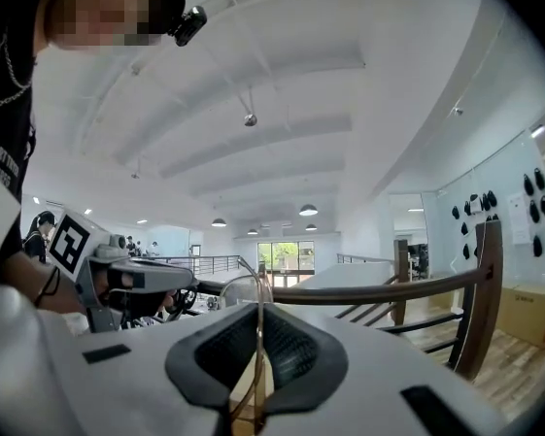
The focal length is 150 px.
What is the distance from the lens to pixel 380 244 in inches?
101.44

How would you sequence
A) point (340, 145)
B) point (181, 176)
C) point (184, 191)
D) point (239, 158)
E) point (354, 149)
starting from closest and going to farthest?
point (354, 149)
point (340, 145)
point (239, 158)
point (181, 176)
point (184, 191)

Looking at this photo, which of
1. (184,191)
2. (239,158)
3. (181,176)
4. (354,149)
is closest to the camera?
(354,149)

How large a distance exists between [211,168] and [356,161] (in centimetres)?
382.4

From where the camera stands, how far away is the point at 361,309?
160.5cm

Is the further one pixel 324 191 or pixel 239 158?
pixel 324 191

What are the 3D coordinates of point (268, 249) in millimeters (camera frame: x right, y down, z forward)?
(-173, 1420, 6586)

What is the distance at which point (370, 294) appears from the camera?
531 mm

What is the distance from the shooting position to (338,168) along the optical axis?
4.069m

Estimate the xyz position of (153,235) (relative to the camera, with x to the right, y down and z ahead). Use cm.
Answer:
(-478.5, 63.4, 484.1)

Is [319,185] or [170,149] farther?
[319,185]

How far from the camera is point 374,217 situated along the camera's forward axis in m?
2.833

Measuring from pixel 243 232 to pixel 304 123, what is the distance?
4969 millimetres

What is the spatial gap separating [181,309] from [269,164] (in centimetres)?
412.5

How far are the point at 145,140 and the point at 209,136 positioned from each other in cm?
149.4

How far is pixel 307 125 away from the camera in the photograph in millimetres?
2882

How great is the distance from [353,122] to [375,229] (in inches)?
88.36

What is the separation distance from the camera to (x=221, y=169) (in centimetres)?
421.8

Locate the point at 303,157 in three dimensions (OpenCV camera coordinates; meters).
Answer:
(0.855, -1.654, 3.880)

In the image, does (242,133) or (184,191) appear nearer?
(242,133)

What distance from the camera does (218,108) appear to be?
7.480 ft

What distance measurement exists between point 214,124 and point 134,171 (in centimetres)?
298.0

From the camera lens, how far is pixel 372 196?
8.396ft
